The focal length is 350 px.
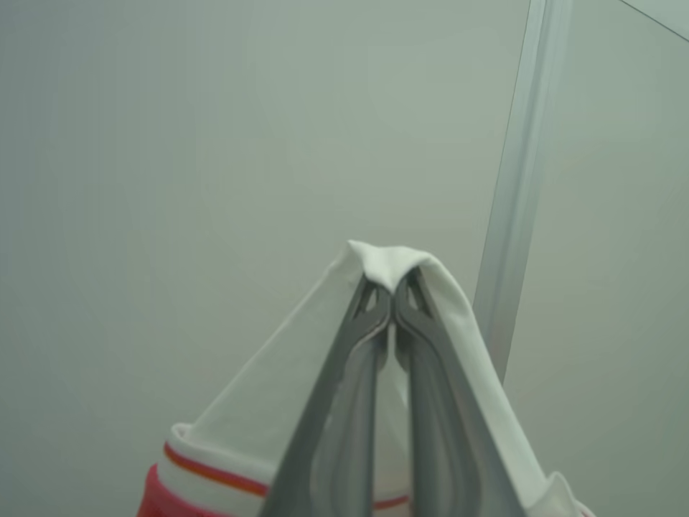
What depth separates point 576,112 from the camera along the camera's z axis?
481 millimetres

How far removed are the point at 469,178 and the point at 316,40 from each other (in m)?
0.253

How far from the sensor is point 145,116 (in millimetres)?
360

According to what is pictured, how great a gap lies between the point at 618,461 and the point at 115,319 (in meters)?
0.768

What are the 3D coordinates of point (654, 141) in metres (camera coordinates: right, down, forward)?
(0.517, -0.196, 0.521)

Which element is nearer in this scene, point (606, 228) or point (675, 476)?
point (606, 228)

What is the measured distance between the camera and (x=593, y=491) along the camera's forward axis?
0.537 m

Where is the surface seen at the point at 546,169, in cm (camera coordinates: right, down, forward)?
(29.4, -13.0, 48.0)

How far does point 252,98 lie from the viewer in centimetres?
38.4

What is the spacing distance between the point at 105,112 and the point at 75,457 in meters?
0.336

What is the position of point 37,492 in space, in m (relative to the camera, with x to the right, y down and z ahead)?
(-0.294, 0.225, 0.350)

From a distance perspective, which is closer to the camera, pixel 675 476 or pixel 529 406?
pixel 529 406

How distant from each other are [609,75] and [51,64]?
0.712 m

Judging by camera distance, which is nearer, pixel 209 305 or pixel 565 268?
pixel 209 305

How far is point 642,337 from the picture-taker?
0.547 m

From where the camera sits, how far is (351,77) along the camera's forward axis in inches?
16.14

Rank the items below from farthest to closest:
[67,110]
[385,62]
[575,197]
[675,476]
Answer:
[675,476], [575,197], [385,62], [67,110]

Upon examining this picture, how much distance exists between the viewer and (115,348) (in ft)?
1.191

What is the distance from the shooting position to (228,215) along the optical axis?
385mm

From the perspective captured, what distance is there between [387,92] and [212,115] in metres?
0.203

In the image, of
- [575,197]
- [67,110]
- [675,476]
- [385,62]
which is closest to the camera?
[67,110]

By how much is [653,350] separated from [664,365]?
0.140ft

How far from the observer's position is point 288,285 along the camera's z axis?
403 mm
